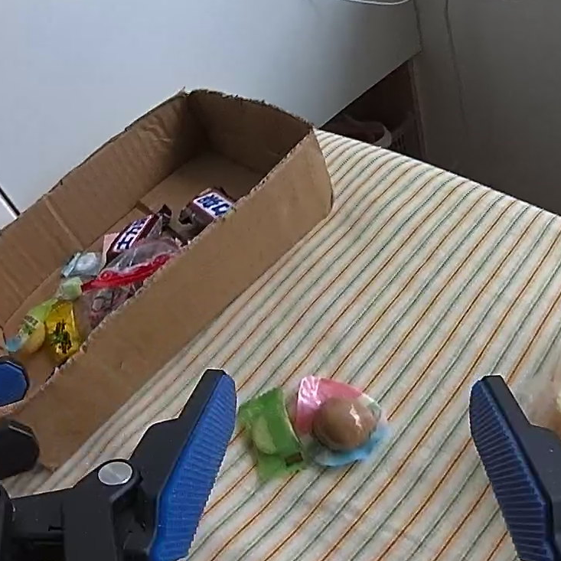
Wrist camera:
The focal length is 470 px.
Input: Suppose the picture is rotated 270 degrees clockwise. Is the cardboard box located at (194, 142) then in the top or bottom half?
Output: bottom
Input: Would the cardboard box located at (194, 142) get closer to the centre if the camera's view shifted left?
Output: yes
